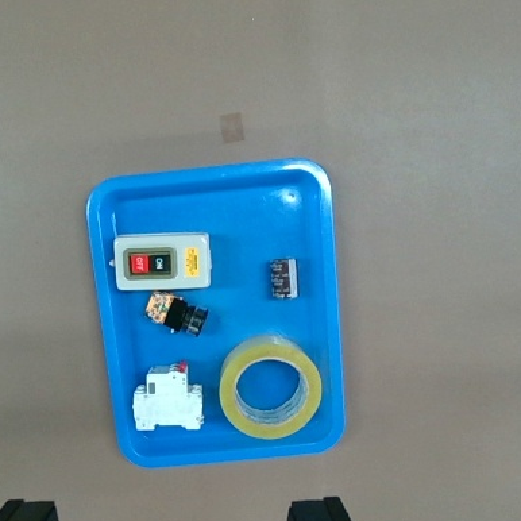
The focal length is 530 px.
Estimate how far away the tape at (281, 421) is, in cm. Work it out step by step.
True size ≈ 11.6 cm
Edge pixels: (231, 351), (304, 425)
Size in the image = √((304 - 231)² + (425 - 351)²) = 104 px
Depth = focal length · true size / size in the image = 530 · 11.6 / 104 = 59.1 cm
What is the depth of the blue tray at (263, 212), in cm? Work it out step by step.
True size ≈ 32.7 cm
Edge pixels: (205, 169), (235, 459)
Size in the image = √((235 - 205)² + (459 - 169)²) = 292 px
Depth = focal length · true size / size in the image = 530 · 32.7 / 292 = 59.4 cm
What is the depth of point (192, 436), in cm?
62.5
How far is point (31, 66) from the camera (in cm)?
55.8
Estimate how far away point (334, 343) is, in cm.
58.1
